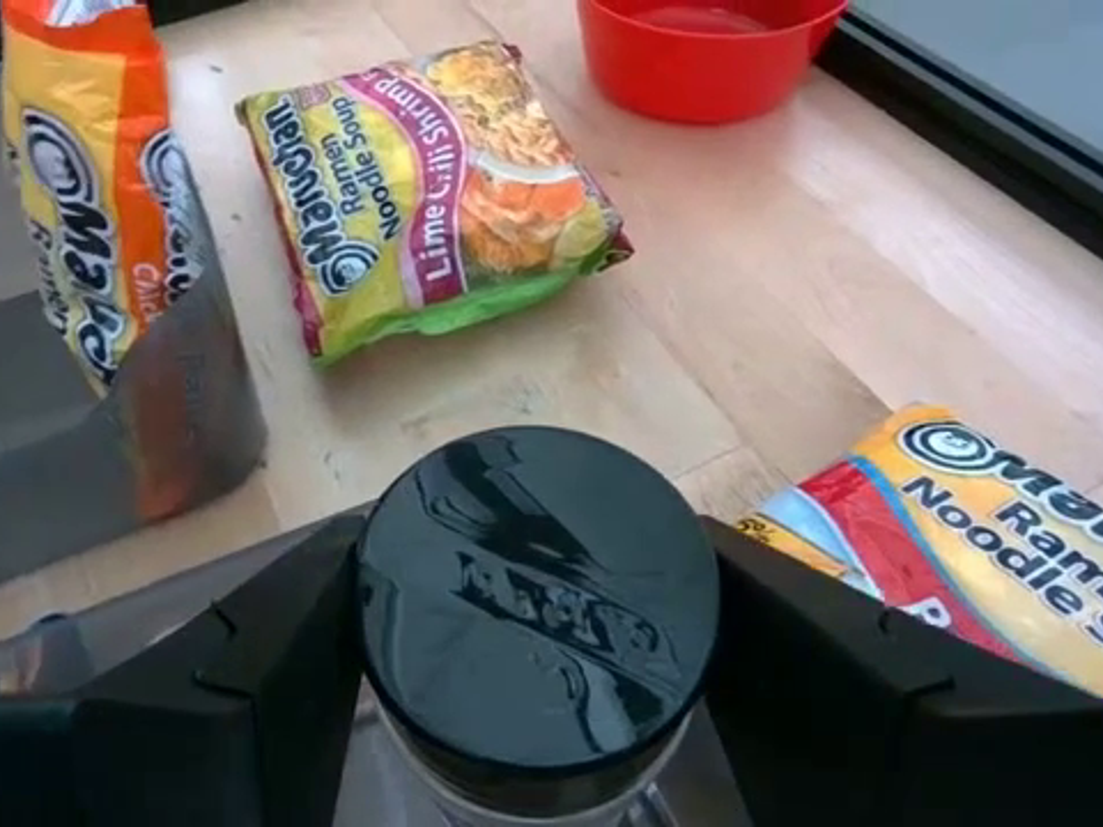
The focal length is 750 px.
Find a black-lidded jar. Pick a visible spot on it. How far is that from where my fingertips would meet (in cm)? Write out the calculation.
Where the fingertips would meet: at (519, 545), depth ~ 10.9 cm
Black-lidded jar: at (538, 619), depth ~ 8.3 cm
Ahead = object depth - fingertip depth = 8.3 - 10.9 = -2.6 cm
Right of the fingertips ~ 0.0 cm
Down from the fingertips ~ 0.4 cm
Distance = sqrt(ahead**2 + right**2 + down**2) = sqrt((-2.6)**2 + 0.0**2 + 0.4**2) = 2.6 cm
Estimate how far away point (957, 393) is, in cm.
23.6
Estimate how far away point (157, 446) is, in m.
0.200
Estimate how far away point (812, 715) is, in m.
0.072
